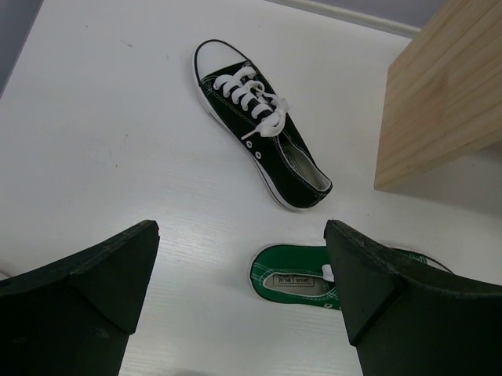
[INFO] the black shoe at (236,94) depth along approach from fingertips (metres): 0.224
[INFO] the green shoe at (290,274) left-right offset from the gripper axis (metres; use signs: + is right): 0.044
[INFO] lateral correction for the black shoe at (236,94): left
[INFO] the green shoe at (290,274) forward offset from the jaw tips along the approach axis (metres): 0.049
